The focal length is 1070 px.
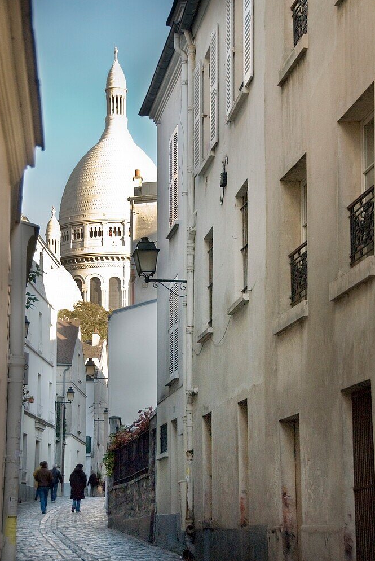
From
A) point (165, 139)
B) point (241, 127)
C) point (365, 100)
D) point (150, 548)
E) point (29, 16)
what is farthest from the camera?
point (165, 139)

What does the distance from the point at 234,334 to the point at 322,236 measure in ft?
13.4

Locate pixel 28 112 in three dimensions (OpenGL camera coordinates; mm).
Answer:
(-1010, 1065, -6837)

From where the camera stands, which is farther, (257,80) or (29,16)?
(257,80)

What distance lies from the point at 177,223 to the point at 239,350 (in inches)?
220

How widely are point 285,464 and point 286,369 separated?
967 mm

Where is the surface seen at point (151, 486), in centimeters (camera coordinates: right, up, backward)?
(-65, -379, -1977)

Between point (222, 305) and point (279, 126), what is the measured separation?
3.58 m

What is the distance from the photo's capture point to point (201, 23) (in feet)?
55.5

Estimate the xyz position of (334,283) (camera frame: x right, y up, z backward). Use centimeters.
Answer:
(121, -2, -889)

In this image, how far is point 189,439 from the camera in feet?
52.7

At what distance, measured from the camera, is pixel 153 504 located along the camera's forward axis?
19360 mm

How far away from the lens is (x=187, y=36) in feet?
57.5

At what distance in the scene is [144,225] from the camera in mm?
29597

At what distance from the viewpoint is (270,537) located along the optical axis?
10850mm

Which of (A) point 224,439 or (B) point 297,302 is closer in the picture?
(B) point 297,302

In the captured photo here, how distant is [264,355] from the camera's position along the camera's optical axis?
11.6 metres

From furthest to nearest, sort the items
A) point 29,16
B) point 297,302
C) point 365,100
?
point 297,302, point 365,100, point 29,16

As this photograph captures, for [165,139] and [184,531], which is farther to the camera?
[165,139]

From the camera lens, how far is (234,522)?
1287 cm

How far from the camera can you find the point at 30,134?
7212 millimetres

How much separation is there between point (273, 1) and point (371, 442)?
5722 mm

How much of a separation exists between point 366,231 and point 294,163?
2316 mm
